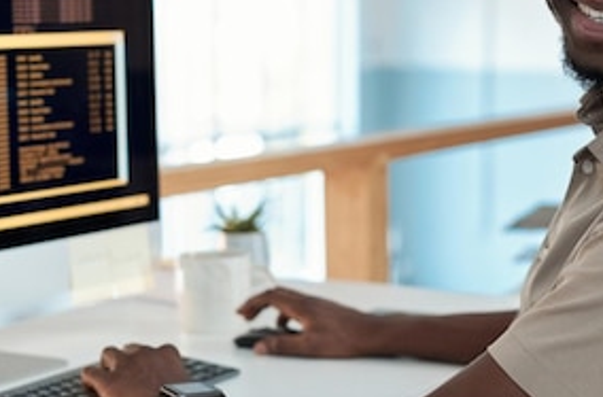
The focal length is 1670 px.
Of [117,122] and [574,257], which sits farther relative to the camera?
[117,122]

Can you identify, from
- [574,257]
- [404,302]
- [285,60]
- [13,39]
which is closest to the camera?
[574,257]

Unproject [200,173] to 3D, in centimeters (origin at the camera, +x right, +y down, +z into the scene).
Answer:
(-17, -4, 283)

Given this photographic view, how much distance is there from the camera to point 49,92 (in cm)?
192

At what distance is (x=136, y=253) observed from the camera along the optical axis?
208 cm

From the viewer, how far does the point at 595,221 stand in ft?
4.67

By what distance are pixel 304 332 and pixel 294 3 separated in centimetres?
1040

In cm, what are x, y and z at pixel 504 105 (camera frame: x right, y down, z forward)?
(153, -71, 1263)

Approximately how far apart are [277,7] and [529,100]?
2.01 metres

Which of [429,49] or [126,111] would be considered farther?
[429,49]

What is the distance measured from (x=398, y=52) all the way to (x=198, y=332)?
11296 millimetres

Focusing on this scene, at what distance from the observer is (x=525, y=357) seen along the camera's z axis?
1330 millimetres

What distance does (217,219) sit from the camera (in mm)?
2273

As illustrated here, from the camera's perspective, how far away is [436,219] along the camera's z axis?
39.7ft

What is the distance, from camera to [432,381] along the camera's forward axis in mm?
1826

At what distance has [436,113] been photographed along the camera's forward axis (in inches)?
514

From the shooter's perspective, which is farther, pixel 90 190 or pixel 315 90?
pixel 315 90

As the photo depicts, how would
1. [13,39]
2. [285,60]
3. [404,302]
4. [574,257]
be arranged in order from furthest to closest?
[285,60] > [404,302] > [13,39] > [574,257]

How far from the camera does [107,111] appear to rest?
2015mm

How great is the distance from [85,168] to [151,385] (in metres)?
0.45

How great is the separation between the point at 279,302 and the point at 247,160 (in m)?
1.00

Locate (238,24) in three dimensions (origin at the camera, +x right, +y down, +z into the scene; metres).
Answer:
(-0.43, -1.20, 11.48)

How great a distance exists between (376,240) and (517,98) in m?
9.34
